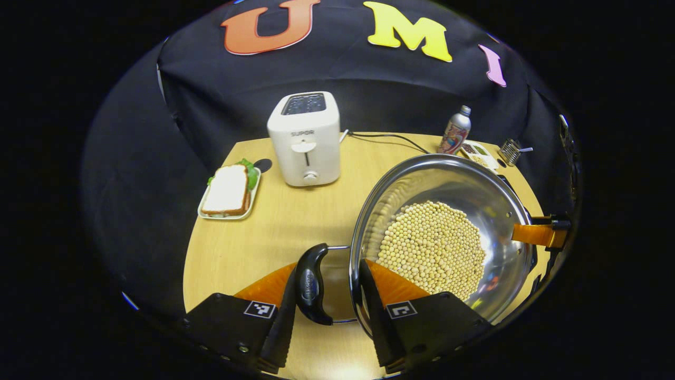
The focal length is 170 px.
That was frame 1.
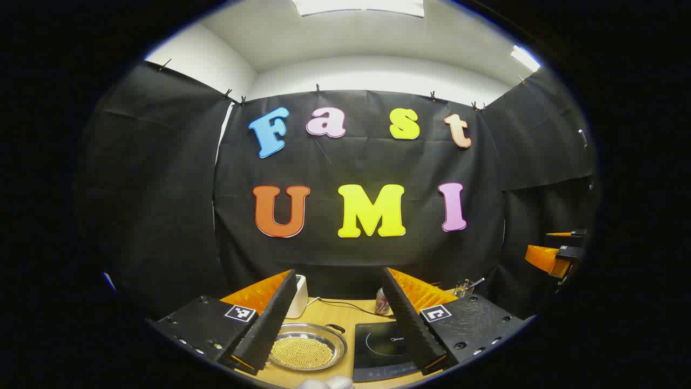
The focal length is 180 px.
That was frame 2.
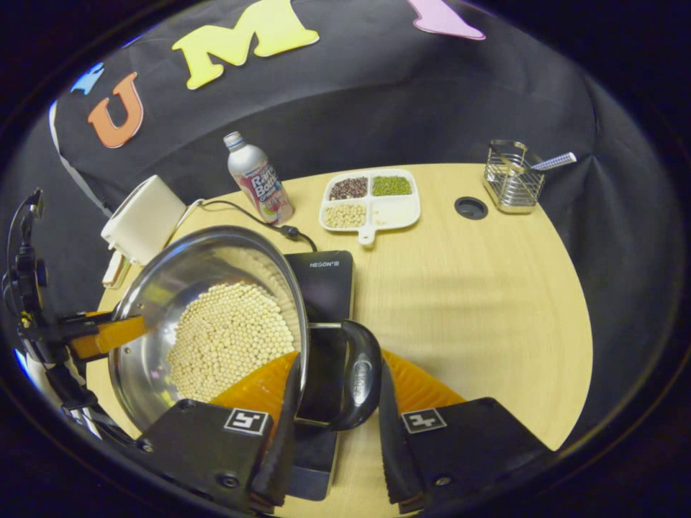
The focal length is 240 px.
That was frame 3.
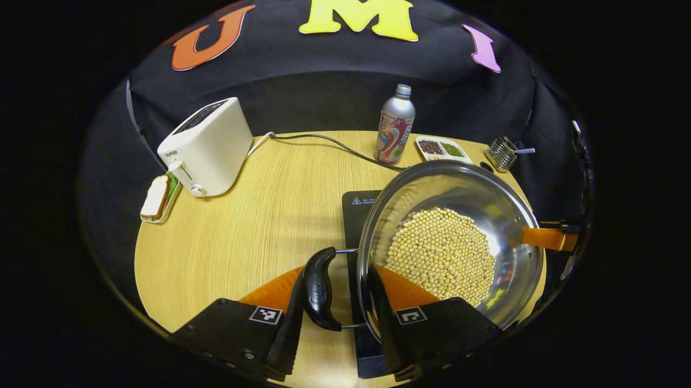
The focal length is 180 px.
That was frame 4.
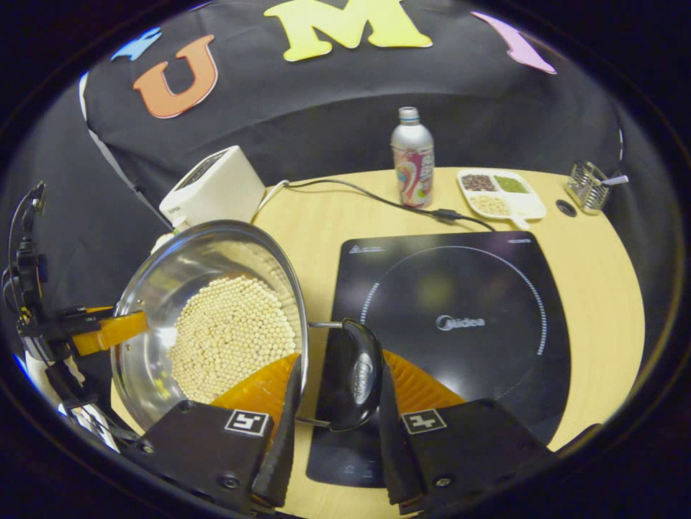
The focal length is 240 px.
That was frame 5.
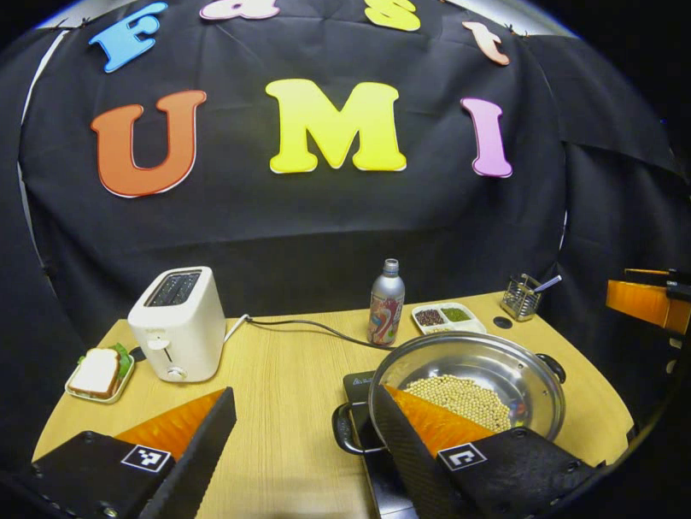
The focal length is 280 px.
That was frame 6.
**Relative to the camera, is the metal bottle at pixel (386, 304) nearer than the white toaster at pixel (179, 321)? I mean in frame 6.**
nope

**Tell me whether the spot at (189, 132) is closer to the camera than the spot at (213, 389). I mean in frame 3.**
nope

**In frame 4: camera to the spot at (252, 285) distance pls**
roughly 19.2 centimeters

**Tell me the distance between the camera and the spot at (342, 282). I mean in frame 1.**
roughly 21.8 centimeters

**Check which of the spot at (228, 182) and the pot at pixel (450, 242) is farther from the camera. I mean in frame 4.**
the spot at (228, 182)

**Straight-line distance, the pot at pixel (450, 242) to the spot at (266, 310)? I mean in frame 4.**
roughly 21.8 centimeters

